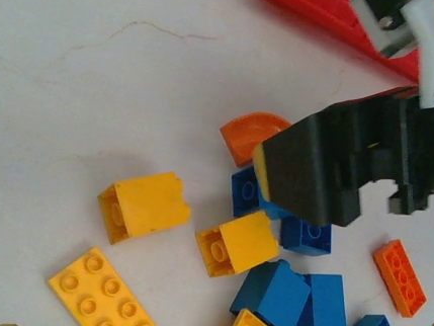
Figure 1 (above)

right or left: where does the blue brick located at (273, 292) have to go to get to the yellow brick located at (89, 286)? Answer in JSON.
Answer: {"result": "left"}
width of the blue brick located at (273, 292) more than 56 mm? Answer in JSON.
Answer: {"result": false}
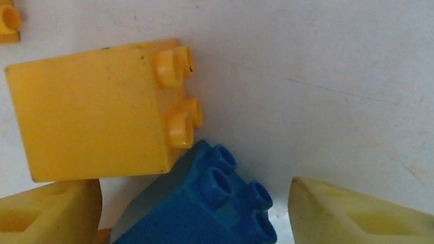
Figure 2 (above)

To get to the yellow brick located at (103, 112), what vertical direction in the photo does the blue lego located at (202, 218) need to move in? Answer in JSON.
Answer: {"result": "up"}
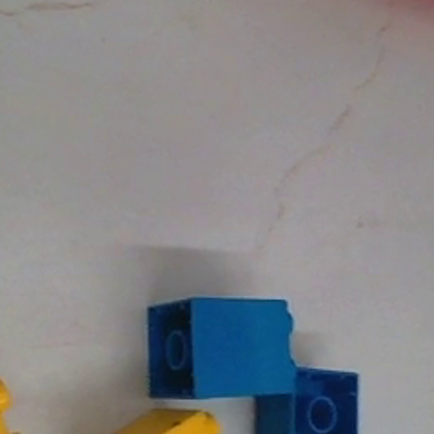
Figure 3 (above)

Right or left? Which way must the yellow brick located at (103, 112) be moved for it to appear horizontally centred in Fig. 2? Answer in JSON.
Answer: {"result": "right"}
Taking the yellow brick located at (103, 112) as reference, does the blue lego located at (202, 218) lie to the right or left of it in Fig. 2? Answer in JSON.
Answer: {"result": "right"}
